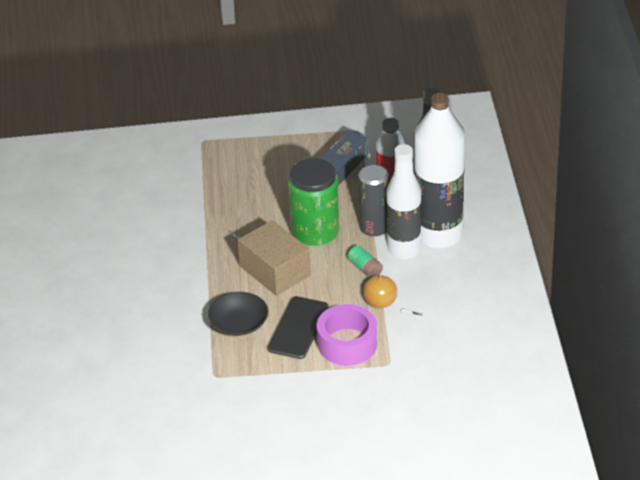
- What's the distance to the bowl at (238, 313) from the camera position?
[A] 4.10 metres
[B] 8.37 metres
- A
- What's the distance to the box at (274, 257) from the camera position?
[A] 12.10 metres
[B] 4.11 metres
[C] 20.76 metres
[D] 7.06 metres
- B
- What's the distance to the bottle at (440, 174) from the camera position?
[A] 6.53 metres
[B] 4.10 metres
- B
- What's the distance to pixel (459, 157) from the camera position?
[A] 1.95 metres
[B] 4.09 metres
[C] 0.92 metres
[D] 8.62 metres
- B
- What's the distance to pixel (376, 230) from the camera position?
[A] 0.54 metres
[B] 1.08 metres
[C] 4.23 metres
[D] 2.13 metres
- C
